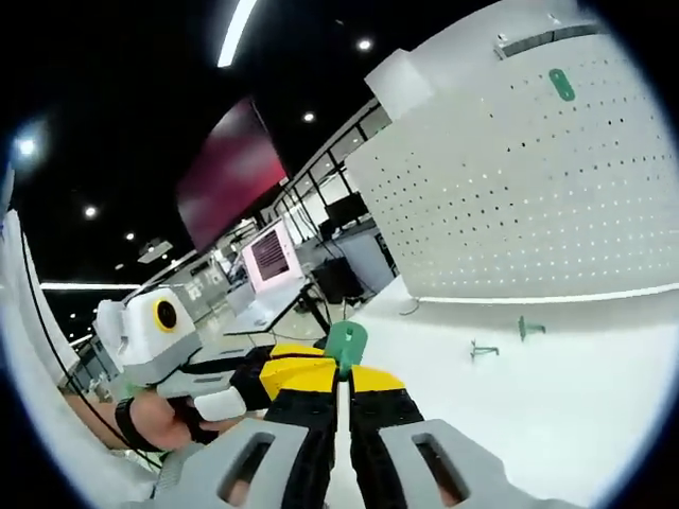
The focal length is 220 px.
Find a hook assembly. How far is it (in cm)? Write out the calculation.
Pixel: (346, 341)
Edge pixels: (325, 344), (362, 356)
Size in pixels = sqrt((362 - 325)**2 + (356 - 344)**2) = 39 px
Actual size ~ 2.4 cm
Distance = focal length * actual size / size in pixels = 220 * 2.4 / 39 = 13.5 cm
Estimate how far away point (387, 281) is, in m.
2.409
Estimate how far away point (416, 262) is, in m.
0.464
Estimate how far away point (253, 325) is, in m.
0.643
